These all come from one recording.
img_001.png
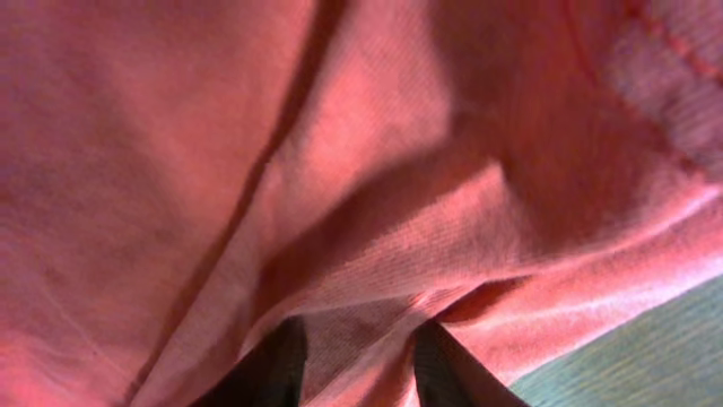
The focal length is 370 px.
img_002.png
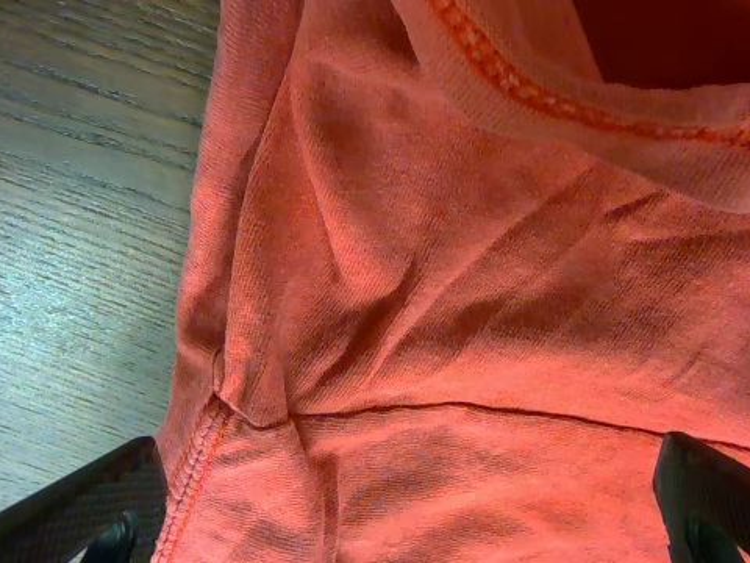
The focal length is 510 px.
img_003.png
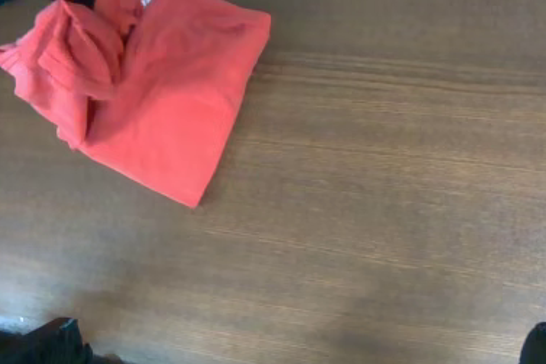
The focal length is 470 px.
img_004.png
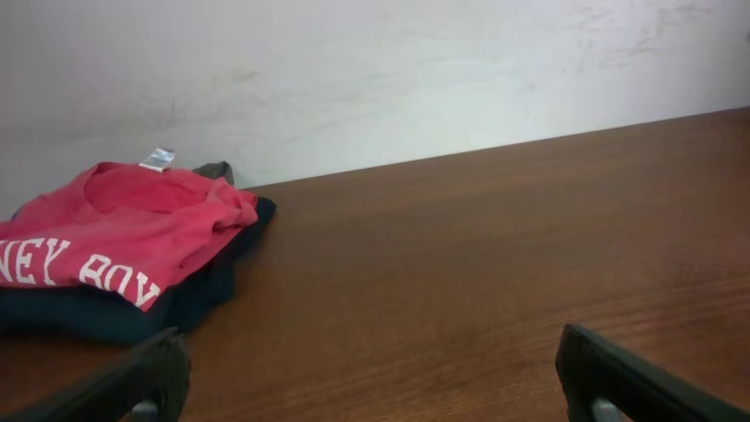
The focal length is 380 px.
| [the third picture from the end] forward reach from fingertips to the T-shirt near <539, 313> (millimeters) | 28 |
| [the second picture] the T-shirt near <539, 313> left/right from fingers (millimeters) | 29 to the right |
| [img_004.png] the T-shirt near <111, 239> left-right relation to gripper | left |
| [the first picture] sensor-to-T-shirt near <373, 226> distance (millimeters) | 76 |
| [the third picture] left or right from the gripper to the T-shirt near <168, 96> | left |
